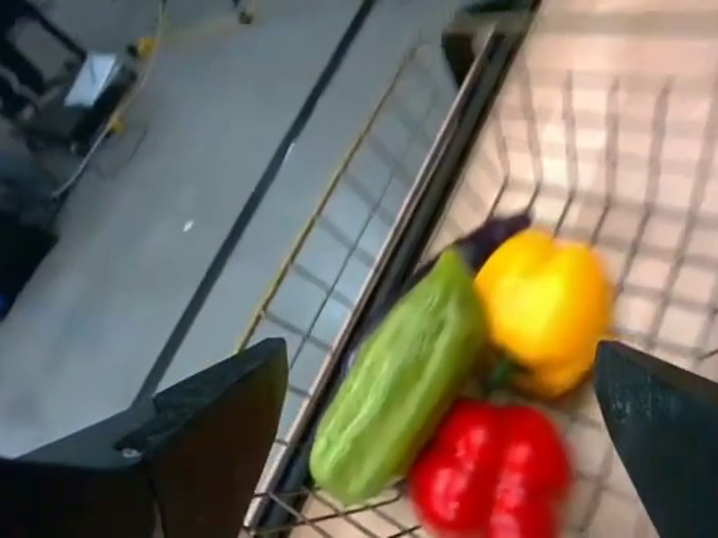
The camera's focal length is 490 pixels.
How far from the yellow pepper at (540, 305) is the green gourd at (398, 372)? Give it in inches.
Around 3.2 inches

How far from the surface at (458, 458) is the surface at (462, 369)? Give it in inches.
Around 1.6 inches

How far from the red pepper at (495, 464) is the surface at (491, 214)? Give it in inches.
Around 7.8 inches

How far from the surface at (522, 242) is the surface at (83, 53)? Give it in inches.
Around 119.1 inches

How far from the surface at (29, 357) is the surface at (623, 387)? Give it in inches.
Around 89.6 inches

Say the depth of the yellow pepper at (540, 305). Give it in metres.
Around 0.237 metres

